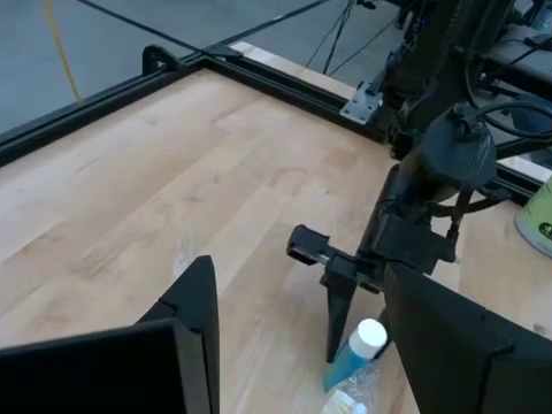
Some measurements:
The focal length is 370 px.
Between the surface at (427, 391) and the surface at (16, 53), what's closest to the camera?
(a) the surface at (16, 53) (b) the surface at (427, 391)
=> b
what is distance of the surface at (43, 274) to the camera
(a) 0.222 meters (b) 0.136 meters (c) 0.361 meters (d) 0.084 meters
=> c
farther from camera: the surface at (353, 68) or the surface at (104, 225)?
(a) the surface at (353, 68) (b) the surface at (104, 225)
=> a
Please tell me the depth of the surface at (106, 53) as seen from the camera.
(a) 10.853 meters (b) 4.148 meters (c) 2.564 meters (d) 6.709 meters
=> c
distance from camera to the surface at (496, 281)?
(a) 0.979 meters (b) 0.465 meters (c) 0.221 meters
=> b
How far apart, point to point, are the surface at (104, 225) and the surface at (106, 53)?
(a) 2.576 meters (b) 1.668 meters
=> a
